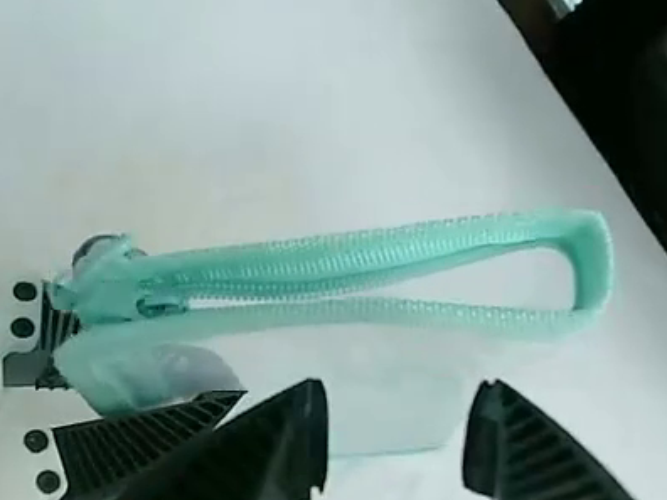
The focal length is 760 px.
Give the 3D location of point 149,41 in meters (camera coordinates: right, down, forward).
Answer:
(-0.102, -0.116, 0.435)

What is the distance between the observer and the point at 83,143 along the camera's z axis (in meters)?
0.400

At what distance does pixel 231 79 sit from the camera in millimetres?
444

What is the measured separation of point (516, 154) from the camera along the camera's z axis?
497 millimetres

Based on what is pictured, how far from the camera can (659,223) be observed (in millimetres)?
565

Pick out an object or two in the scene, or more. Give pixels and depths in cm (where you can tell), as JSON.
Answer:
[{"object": "pouch", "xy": [347, 258]}, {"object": "desk", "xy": [147, 81], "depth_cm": 42.5}]

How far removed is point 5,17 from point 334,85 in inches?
7.14

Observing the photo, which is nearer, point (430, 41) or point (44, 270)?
point (44, 270)

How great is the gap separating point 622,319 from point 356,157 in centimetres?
19.8

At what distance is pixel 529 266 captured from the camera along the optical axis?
0.467 m

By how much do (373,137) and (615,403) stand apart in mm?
219

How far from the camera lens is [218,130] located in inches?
16.87

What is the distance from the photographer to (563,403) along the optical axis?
0.439 m

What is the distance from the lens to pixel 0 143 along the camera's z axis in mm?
385

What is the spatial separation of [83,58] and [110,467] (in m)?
0.280

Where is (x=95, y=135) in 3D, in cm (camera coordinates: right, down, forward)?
(-12.3, -5.9, 40.3)
